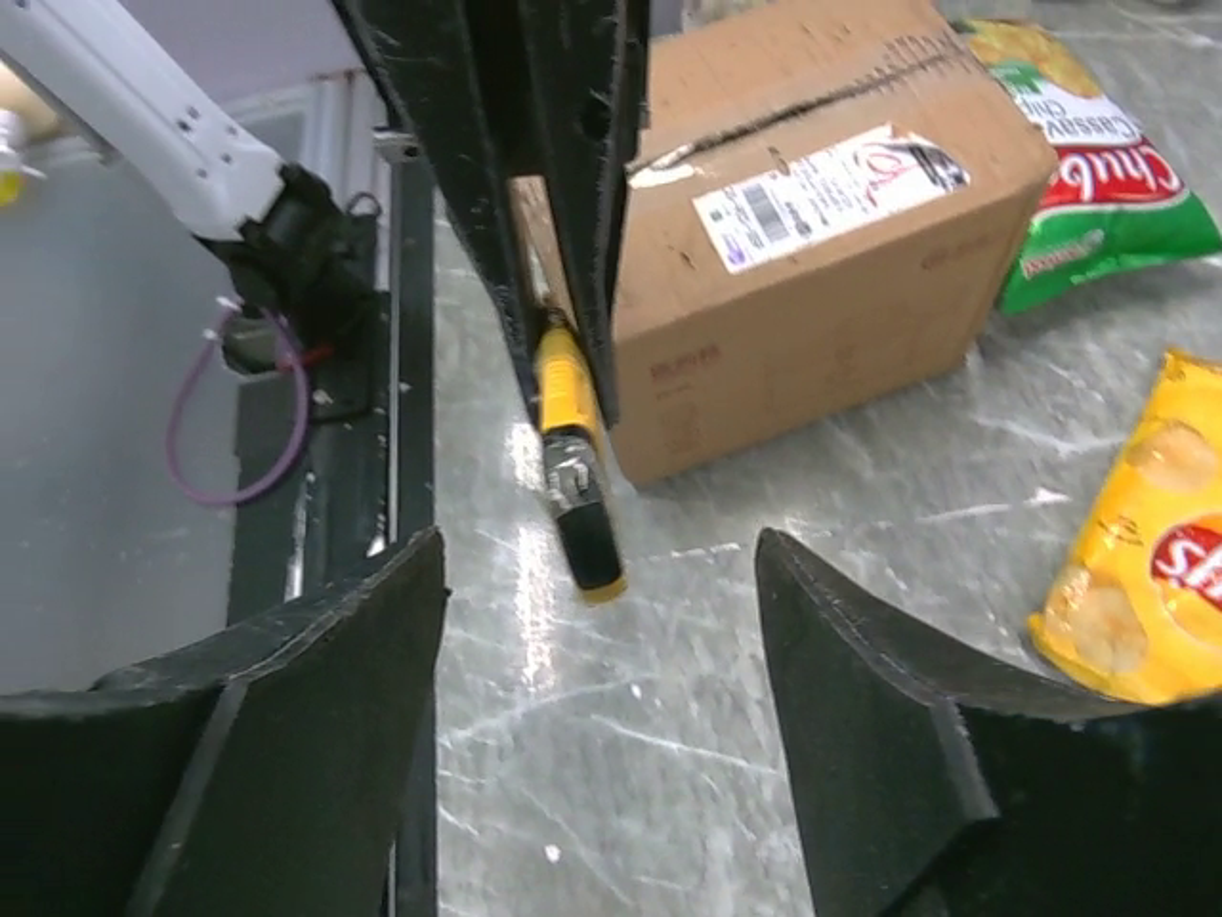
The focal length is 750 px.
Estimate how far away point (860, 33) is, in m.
0.414
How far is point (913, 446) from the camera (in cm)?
51.5
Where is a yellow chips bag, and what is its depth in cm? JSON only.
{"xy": [1131, 619], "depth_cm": 42.6}
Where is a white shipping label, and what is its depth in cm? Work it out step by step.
Location: (881, 172)
Opposite edges: (711, 239), (939, 150)
Apparent size = √((939 − 711)² + (239 − 150)²) = 245 px
Real size ≈ 12.4 cm
Distance from the camera = focal length × real size ÷ apparent size = 750 × 12.4 ÷ 245 = 38.0 cm
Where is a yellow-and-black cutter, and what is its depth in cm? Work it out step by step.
Location: (569, 428)
Opposite edges: (544, 459), (600, 449)
Apparent size = √((600 − 544)² + (459 − 449)²) = 57 px
Real size ≈ 1.1 cm
Distance from the camera = focal length × real size ÷ apparent size = 750 × 1.1 ÷ 57 = 14.5 cm
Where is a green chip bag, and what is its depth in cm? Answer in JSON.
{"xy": [1117, 211], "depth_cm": 47.0}
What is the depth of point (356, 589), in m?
0.109
